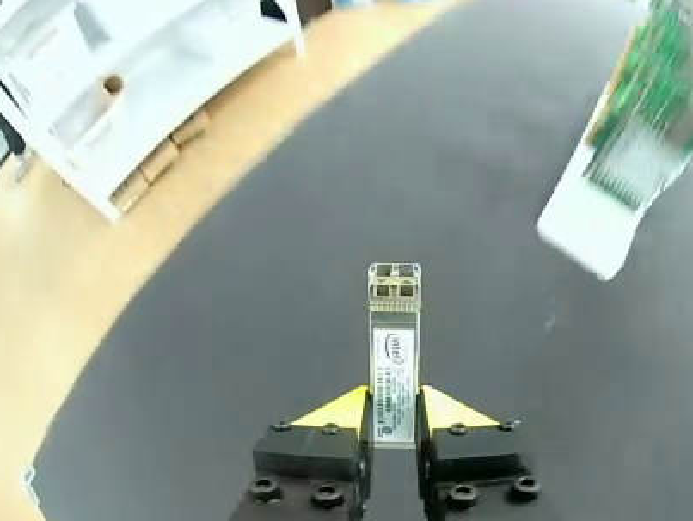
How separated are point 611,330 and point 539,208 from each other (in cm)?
11.7

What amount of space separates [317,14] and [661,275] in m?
2.03

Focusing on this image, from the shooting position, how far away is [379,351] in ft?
0.40

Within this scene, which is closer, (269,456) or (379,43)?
(269,456)

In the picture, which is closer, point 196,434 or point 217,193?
point 196,434

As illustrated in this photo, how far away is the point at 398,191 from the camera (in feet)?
0.94

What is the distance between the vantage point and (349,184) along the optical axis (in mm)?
294

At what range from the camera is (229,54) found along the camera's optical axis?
50.67 inches

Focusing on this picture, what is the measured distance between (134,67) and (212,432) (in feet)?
5.98

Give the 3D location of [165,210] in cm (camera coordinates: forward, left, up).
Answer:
(127.7, 70.8, 18.7)

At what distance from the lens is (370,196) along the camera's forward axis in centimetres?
28.7

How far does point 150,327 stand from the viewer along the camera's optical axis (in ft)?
0.88

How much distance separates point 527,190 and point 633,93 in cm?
13.3

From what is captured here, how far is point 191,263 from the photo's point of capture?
0.28m

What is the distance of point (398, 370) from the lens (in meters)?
0.12

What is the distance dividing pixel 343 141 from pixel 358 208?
2.85 inches

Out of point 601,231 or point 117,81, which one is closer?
point 601,231

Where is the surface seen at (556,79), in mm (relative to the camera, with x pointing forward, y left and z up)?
(322, -232, 207)

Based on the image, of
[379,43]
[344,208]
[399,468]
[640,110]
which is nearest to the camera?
[640,110]

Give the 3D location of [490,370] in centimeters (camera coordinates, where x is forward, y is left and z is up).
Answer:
(22.4, -9.7, -7.6)

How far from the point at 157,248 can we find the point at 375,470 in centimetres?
125.0

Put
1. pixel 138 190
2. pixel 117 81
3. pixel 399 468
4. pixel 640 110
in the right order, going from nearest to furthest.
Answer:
pixel 640 110 < pixel 399 468 < pixel 117 81 < pixel 138 190

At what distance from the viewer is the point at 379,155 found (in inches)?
11.90
